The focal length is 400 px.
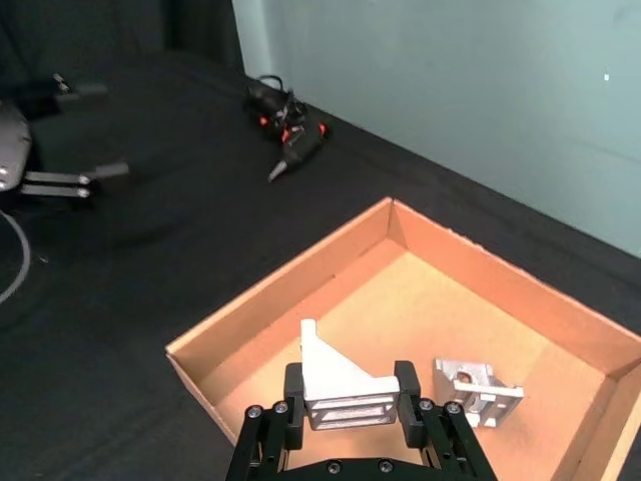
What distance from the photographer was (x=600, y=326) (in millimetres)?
240

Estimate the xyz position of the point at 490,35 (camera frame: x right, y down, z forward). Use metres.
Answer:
(0.252, -0.305, 0.579)

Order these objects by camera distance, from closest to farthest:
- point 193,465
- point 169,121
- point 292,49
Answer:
1. point 193,465
2. point 169,121
3. point 292,49

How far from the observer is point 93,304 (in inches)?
11.48

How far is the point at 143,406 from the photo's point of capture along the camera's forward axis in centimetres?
23.7

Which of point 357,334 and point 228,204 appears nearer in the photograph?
point 357,334

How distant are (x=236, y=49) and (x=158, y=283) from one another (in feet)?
2.398

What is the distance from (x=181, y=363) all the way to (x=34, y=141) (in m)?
0.170

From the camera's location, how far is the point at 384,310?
11.27 inches

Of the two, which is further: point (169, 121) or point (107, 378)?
point (169, 121)

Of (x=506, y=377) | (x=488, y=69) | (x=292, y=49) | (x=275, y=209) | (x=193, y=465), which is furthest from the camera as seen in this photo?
(x=292, y=49)

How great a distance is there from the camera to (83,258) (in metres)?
0.325

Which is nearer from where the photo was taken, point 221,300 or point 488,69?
point 221,300

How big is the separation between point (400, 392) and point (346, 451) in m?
0.095

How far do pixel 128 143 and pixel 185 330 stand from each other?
0.923 ft

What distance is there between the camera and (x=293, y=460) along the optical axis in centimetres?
21.4

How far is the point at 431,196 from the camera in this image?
0.385m

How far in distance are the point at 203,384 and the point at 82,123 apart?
409 millimetres

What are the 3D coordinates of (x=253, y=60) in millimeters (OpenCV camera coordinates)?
(-165, -453, 984)

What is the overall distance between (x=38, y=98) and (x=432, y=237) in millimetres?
296

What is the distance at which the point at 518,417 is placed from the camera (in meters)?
0.232

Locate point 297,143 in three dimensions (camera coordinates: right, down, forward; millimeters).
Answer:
(-23, -103, 416)

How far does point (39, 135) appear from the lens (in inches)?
18.41
